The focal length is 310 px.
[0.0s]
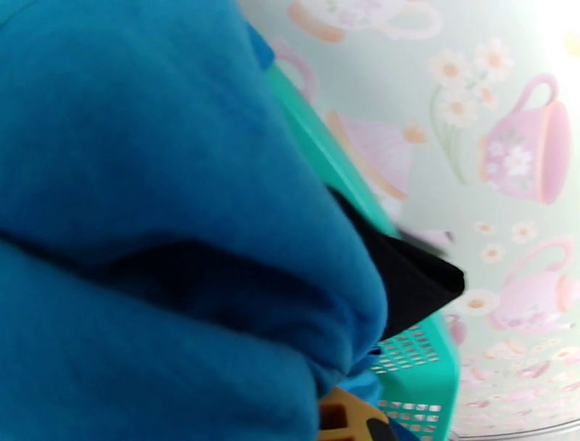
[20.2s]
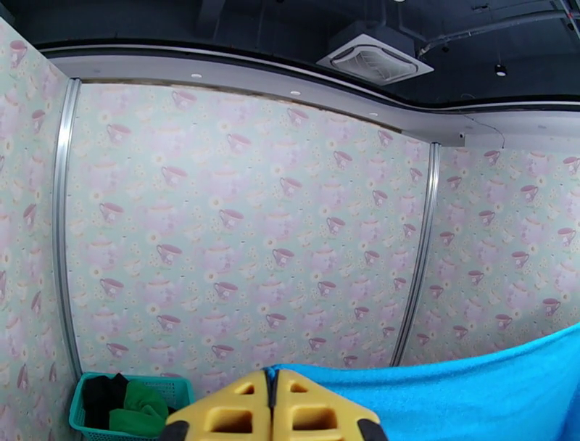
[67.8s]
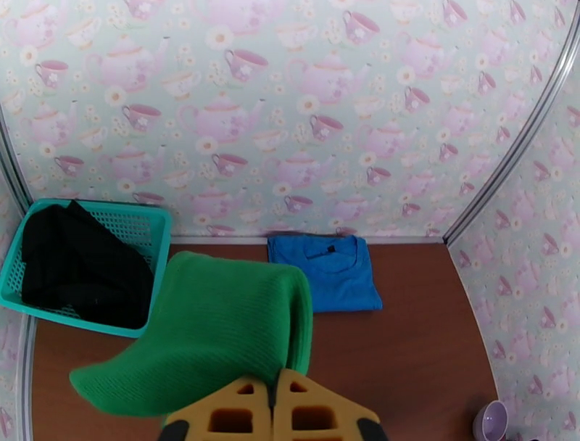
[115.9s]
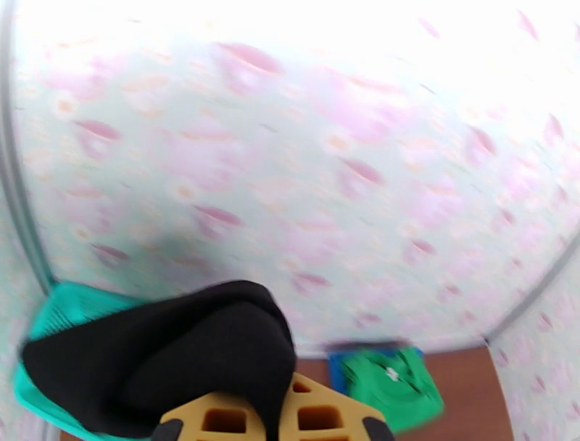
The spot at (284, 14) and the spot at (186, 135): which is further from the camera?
spot at (186, 135)
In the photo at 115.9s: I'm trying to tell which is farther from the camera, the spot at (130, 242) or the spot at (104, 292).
spot at (104, 292)
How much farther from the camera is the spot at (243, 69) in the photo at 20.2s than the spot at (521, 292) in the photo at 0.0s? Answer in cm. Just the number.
200.8
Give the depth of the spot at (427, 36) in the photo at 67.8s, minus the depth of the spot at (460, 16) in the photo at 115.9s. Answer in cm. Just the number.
16.1
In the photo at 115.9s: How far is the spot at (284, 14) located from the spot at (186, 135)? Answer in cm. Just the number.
16.5
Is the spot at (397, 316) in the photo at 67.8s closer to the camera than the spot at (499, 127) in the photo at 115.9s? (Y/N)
N.
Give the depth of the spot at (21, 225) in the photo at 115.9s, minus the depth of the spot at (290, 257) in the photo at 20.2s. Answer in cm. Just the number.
-55.8
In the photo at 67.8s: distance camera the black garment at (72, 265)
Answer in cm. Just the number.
51.7
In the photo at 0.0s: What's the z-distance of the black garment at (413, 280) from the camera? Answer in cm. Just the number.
14.0
